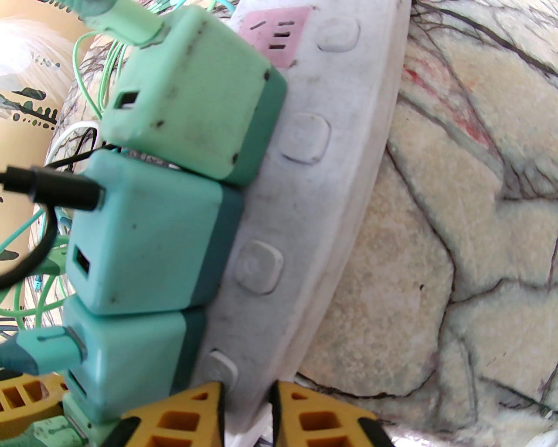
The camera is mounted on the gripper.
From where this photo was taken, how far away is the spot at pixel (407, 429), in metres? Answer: 0.078 metres or so.
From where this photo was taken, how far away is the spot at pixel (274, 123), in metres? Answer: 0.089 metres or so.
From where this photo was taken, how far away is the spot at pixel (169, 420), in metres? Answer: 0.066 metres or so.
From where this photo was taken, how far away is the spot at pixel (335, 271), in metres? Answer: 0.090 metres or so.
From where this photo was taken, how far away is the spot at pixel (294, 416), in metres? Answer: 0.065 metres or so.
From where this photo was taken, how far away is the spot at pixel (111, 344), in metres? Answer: 0.063 metres or so.
